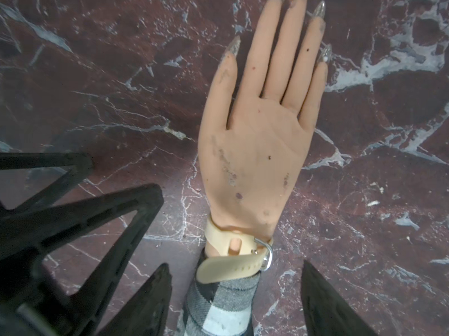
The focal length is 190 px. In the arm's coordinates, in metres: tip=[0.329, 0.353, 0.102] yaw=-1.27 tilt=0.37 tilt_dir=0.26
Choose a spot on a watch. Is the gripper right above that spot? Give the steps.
Watch: pixel (232, 269)
Going straight down, the gripper lands at: (235, 236)
Gap right in the image: about -0.002 m
Gap up in the image: about -0.018 m
Image right, in the arm's axes = (cos(yaw), sin(yaw)) = (cos(-1.27), sin(-1.27)) = (0.296, -0.955)
Image up, in the arm's axes = (-sin(yaw), cos(yaw)) = (0.955, 0.296)
Move = gap right * image right + gap up * image up = -0.002 * (0.296, -0.955) + (-0.018) * (0.955, 0.296) = (-0.018, -0.003) m
Goal = tip + move = (0.329, 0.353) + (-0.018, -0.003) = (0.311, 0.350) m
Length of the move = sqrt((-0.018)^2 + (-0.003)^2) = 0.018 m
Lined up (within 0.02 m)? 0.018 < 0.02, so yes
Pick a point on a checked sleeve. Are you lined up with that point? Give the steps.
Checked sleeve: pixel (220, 308)
Going straight down, the gripper lands at: (235, 236)
Gap right in the image: about -0.010 m
Gap up in the image: about -0.053 m
Image right, in the arm's axes = (cos(yaw), sin(yaw)) = (cos(-1.27), sin(-1.27)) = (0.296, -0.955)
Image up, in the arm's axes = (-sin(yaw), cos(yaw)) = (0.955, 0.296)
Move = gap right * image right + gap up * image up = -0.010 * (0.296, -0.955) + (-0.053) * (0.955, 0.296) = (-0.054, -0.006) m
Goal = tip + move = (0.329, 0.353) + (-0.054, -0.006) = (0.275, 0.347) m
Length of the move = sqrt((-0.054)^2 + (-0.006)^2) = 0.054 m
Lined up (within 0.02 m)? 0.054 >= 0.02, so no
